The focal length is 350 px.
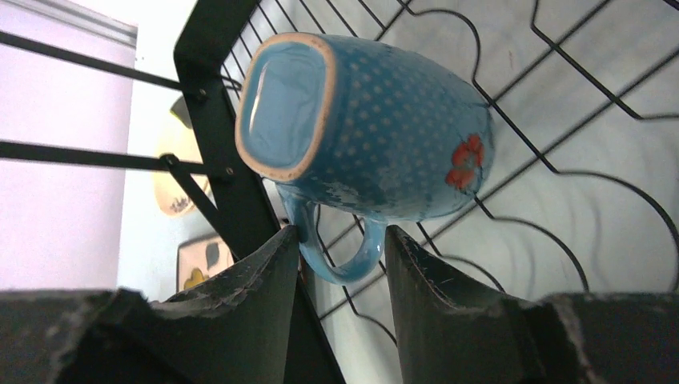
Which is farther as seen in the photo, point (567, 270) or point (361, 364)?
point (361, 364)

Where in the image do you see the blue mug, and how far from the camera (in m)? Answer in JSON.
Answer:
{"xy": [376, 136], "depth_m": 0.111}

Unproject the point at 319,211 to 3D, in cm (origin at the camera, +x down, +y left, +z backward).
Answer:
(1.4, 1.7, -25.2)

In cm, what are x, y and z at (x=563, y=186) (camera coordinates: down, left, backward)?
(-0.3, -9.9, -15.3)

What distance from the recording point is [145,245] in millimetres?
516

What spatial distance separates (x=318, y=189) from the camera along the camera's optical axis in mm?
120

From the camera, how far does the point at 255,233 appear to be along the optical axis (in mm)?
254

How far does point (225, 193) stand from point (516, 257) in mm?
201

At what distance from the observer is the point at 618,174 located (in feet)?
0.459

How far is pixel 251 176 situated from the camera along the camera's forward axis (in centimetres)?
29.0

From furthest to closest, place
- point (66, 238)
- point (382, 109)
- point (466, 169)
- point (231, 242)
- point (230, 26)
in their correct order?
point (66, 238) → point (230, 26) → point (231, 242) → point (466, 169) → point (382, 109)

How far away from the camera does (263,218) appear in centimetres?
26.8

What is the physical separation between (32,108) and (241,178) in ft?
1.643

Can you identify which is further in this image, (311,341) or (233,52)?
(233,52)

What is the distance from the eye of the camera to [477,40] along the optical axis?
0.183 metres

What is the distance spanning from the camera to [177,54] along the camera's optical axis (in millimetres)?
327

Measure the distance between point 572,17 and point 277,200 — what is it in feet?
0.726

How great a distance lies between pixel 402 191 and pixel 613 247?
9.3 cm
